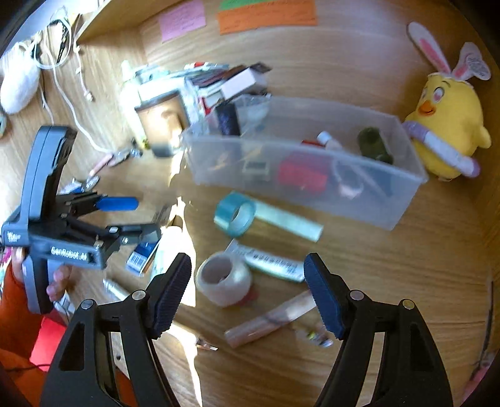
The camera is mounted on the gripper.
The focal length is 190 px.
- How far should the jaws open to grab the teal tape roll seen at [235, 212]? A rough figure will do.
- Something like 4 centimeters.
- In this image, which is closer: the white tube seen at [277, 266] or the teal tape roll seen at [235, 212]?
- Going with the white tube.
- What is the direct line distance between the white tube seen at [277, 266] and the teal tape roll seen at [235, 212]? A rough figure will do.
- I get 6 centimeters.
